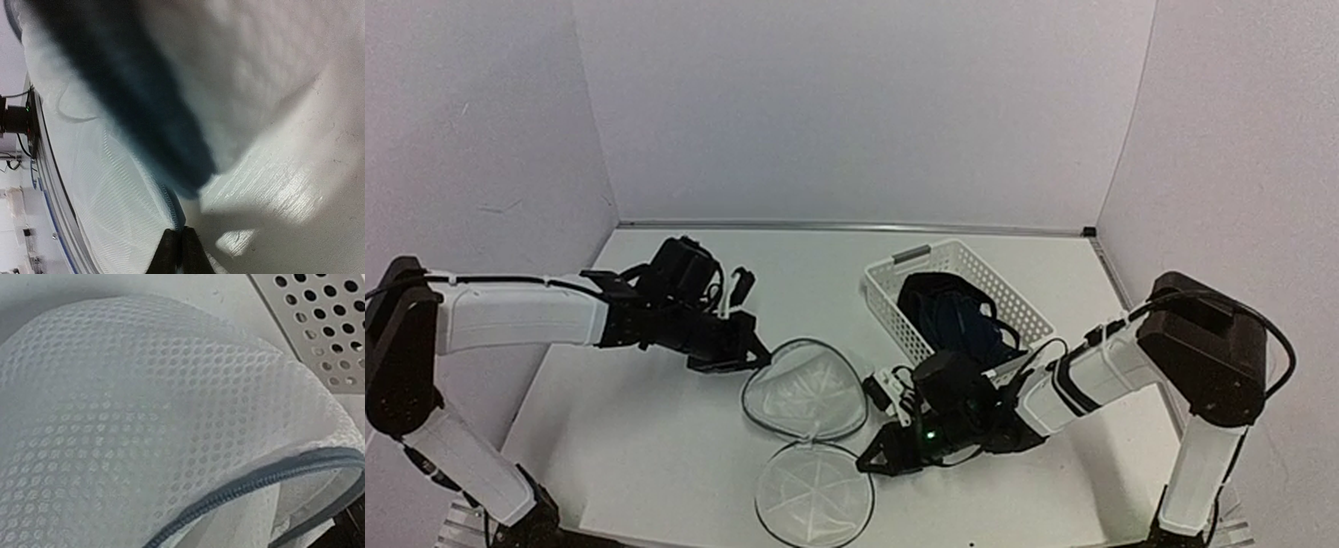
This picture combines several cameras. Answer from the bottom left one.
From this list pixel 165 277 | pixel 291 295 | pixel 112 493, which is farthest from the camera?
pixel 291 295

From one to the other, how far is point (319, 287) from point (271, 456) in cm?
19.2

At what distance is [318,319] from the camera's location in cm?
28.7

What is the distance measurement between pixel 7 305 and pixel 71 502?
11.3 cm

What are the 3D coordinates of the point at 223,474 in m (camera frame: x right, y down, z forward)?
(0.010, 0.015, 0.108)

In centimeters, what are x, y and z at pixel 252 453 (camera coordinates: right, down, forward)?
(1.8, 1.1, 11.1)

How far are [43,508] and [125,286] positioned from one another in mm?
148

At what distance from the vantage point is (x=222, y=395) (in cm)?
12.3

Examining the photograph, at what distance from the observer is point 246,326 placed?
11.45 inches

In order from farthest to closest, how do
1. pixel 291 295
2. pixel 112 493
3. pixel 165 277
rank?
pixel 291 295
pixel 165 277
pixel 112 493

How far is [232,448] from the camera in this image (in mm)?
113

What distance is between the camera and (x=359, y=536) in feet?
0.713

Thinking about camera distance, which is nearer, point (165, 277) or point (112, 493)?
point (112, 493)

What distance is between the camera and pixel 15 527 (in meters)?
0.111

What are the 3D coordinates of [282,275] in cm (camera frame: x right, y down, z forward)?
(6.7, -8.7, 27.9)

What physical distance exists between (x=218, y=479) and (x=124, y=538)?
0.026m

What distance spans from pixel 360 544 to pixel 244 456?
6.06 inches

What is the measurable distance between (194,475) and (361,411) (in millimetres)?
329

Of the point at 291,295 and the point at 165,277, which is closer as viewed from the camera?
the point at 165,277

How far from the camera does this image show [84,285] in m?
0.211

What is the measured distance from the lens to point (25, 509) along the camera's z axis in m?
0.113

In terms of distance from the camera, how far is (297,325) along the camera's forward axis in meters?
0.304
